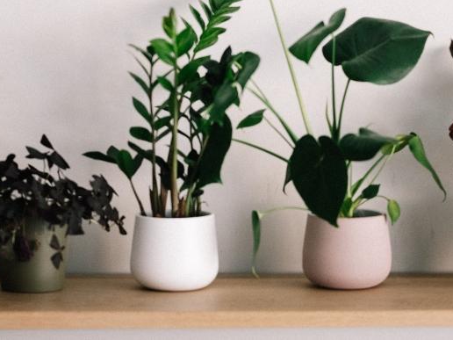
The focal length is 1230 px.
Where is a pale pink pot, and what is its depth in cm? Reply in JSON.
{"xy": [347, 252], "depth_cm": 195.3}
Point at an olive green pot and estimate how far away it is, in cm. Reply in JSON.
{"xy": [36, 263], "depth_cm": 192.5}
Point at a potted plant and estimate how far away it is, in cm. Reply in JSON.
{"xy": [336, 152], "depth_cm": 183.3}
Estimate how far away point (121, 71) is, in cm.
212.9
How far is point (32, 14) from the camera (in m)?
2.12
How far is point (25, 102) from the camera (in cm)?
212.3
